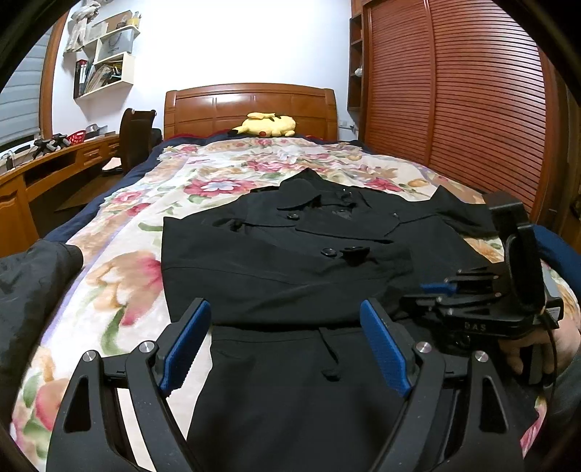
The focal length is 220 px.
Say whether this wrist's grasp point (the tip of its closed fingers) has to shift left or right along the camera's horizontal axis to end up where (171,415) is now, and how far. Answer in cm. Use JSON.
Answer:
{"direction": "left", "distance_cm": 3.2}

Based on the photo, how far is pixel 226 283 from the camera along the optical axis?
23.9 centimetres

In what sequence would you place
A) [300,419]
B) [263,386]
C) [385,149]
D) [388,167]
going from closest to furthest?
1. [300,419]
2. [263,386]
3. [388,167]
4. [385,149]

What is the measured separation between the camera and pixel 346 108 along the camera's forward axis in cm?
159.8

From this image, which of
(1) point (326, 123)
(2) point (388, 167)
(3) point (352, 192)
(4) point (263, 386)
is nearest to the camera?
(4) point (263, 386)

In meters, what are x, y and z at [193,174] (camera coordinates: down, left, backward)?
(-0.237, 0.306, -0.682)

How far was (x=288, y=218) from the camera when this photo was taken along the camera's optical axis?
421mm

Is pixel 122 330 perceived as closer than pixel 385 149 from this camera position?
Yes

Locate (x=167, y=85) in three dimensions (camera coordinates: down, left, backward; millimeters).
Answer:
(-1246, 908, -1231)

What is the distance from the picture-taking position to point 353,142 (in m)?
1.448

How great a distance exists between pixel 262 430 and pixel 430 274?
0.293m

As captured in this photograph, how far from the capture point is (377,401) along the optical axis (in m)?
0.133

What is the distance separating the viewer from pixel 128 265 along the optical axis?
0.895 ft

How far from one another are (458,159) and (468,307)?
0.951m

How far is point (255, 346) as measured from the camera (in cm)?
19.0

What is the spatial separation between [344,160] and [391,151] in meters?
0.486

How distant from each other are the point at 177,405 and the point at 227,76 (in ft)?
6.194

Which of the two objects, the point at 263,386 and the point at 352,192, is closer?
the point at 263,386

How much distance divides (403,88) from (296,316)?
4.617ft

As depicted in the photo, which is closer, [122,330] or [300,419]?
[300,419]

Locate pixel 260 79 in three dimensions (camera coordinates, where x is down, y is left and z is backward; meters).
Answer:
(-1.287, 0.183, -1.378)

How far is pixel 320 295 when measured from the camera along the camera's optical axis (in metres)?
0.226

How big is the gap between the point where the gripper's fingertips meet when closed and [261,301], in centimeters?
9.4

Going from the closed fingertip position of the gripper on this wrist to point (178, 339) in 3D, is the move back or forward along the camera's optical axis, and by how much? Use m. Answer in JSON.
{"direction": "back", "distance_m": 0.057}

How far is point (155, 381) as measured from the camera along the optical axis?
0.053 meters

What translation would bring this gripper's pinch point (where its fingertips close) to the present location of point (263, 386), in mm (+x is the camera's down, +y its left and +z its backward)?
(78, 16, -23)

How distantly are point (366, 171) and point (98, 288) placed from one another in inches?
34.66
